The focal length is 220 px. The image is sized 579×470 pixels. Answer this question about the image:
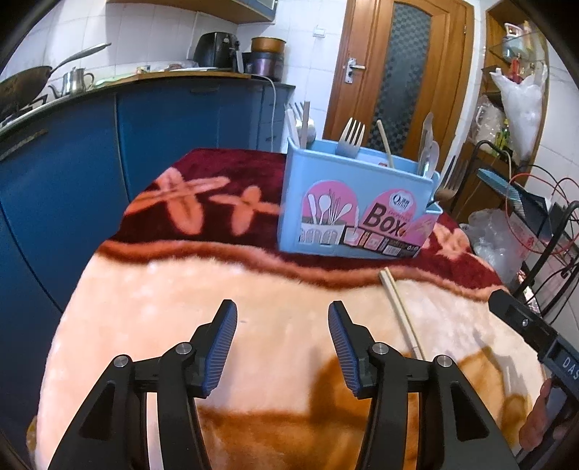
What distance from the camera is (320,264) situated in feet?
0.721

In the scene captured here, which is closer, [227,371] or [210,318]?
[227,371]

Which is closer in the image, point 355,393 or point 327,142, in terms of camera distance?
point 355,393

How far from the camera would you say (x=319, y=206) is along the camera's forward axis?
0.196 meters

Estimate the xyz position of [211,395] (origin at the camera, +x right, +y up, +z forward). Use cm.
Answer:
(-4.7, -9.4, 11.3)

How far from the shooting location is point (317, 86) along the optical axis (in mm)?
1194

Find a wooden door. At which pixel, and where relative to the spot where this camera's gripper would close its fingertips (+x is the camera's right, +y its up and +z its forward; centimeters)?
(398, 72), offset (68.8, 109.4, 77.2)

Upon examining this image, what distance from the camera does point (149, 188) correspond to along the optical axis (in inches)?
11.17

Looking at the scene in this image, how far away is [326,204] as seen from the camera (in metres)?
0.195

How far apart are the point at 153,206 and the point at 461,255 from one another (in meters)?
0.451

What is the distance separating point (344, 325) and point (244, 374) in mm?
80

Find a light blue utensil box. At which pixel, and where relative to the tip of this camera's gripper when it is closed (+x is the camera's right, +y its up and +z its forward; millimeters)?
(356,213), offset (67, 67, 69)

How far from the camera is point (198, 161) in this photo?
383 millimetres

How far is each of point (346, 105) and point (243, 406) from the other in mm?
1468

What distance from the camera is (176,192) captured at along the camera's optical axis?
0.286m

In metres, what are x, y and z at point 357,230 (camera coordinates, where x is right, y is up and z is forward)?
(0.072, 0.017, 0.213)

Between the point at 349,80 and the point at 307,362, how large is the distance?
145.1cm

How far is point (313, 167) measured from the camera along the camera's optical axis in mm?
175

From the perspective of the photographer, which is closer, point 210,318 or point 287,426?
point 287,426
